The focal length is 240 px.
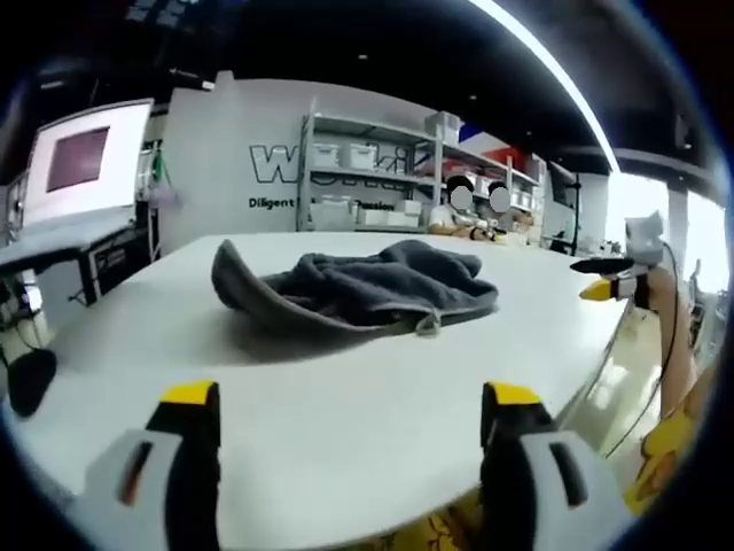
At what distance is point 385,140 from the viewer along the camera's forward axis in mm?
2773

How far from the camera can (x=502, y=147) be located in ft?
12.357

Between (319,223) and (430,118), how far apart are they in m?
2.340

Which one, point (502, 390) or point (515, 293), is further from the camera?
point (515, 293)

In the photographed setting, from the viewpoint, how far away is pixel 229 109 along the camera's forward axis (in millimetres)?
1960

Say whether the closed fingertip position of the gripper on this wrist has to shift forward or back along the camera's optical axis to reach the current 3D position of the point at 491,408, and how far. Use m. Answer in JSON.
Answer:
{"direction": "back", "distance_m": 0.046}

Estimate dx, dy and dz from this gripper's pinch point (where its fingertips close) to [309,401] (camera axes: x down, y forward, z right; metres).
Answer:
(0.042, 0.034, -0.036)

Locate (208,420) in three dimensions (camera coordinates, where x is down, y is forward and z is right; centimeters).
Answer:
(5.6, 6.6, -5.9)

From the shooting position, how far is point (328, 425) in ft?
0.452

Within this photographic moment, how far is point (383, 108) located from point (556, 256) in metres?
2.829

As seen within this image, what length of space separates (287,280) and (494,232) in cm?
150.8

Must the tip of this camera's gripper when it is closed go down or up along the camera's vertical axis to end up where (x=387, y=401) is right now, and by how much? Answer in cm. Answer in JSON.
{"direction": "down", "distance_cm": 4.4}

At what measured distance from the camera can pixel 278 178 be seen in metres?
2.492

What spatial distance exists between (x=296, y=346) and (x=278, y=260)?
403 millimetres

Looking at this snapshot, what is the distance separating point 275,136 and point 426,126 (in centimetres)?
198.5

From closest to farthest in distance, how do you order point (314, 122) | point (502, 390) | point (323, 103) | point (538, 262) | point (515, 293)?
point (502, 390), point (515, 293), point (538, 262), point (314, 122), point (323, 103)

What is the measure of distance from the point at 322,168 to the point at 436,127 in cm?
149.4

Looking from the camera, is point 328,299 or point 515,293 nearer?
point 328,299

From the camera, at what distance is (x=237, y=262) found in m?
0.187

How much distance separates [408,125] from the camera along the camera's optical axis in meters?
2.913

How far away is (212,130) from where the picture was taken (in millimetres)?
1950

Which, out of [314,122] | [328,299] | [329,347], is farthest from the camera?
[314,122]

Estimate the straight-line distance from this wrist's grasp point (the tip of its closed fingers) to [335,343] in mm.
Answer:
119

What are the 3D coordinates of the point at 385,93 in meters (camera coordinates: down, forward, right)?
(-2.534, 2.642, 0.342)

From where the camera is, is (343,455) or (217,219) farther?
(217,219)

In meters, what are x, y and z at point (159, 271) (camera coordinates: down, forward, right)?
(-0.010, 0.428, -0.482)

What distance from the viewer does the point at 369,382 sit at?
0.185 m
